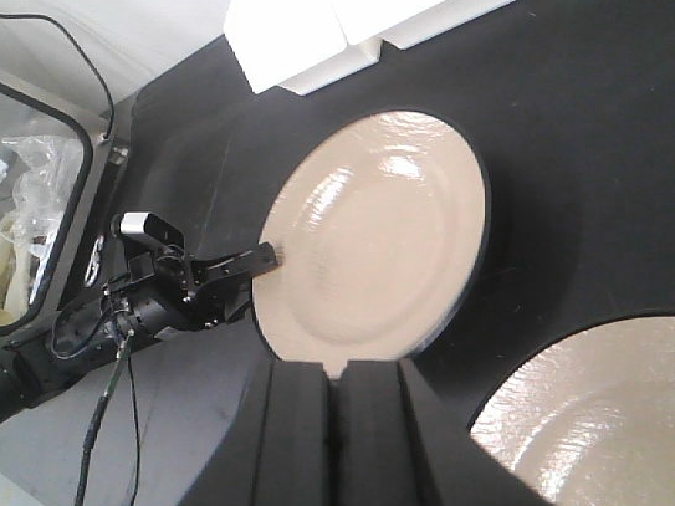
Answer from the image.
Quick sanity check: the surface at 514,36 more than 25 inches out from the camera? no
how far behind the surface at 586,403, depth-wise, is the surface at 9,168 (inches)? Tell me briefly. Around 28 inches deeper.
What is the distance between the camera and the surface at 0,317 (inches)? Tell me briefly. 38 inches.
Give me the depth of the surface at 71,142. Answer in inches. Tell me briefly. I'd estimate 39 inches.
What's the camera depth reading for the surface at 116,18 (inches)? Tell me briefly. It's 38 inches away.
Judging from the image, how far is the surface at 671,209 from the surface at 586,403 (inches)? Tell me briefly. I'd say 5 inches.
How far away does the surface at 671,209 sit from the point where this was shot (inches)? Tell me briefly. Around 14 inches.
